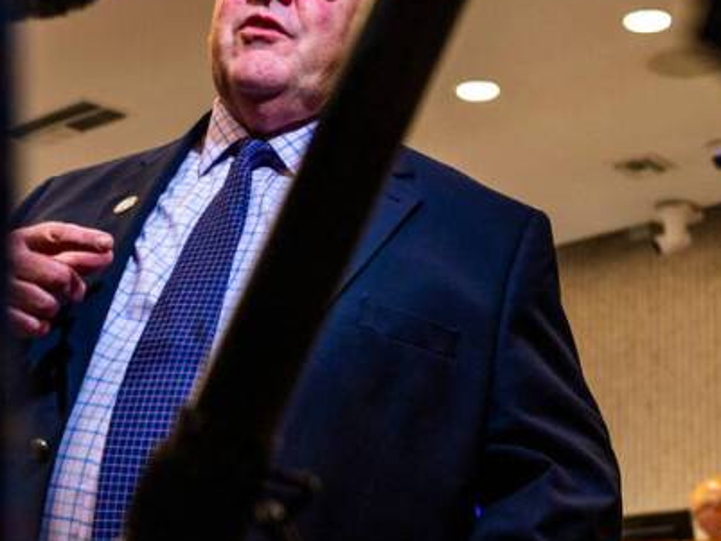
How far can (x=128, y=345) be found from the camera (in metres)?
1.40

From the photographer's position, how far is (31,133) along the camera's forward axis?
6.95 metres

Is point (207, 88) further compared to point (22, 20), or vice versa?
point (207, 88)

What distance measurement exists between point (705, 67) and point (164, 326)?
1.12 meters

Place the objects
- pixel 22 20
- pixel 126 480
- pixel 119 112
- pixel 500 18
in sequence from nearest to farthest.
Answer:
1. pixel 22 20
2. pixel 126 480
3. pixel 500 18
4. pixel 119 112

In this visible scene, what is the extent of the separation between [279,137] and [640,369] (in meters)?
6.79

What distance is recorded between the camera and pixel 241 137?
1630mm

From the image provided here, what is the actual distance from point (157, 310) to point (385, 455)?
0.26m

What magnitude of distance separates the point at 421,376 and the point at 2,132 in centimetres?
113

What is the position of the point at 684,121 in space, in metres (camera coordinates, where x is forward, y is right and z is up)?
(6.44, 1.44, 0.67)

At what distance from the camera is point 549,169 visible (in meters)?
7.18

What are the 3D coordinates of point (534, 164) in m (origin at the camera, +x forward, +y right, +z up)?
(7.11, 0.85, 0.52)

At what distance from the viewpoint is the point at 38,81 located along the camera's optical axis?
6413mm

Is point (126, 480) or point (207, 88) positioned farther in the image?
point (207, 88)

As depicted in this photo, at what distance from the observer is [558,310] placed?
5.05 feet

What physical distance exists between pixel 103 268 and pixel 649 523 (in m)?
5.00

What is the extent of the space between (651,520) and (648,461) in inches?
84.1

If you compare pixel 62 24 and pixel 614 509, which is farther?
pixel 62 24

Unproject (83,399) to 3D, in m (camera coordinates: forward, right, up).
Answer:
(1.37, -0.26, -0.12)

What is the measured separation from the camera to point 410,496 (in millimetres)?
1339

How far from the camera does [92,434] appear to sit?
133 cm

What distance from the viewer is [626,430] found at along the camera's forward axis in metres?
8.17

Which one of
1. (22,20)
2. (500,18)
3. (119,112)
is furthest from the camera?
(119,112)
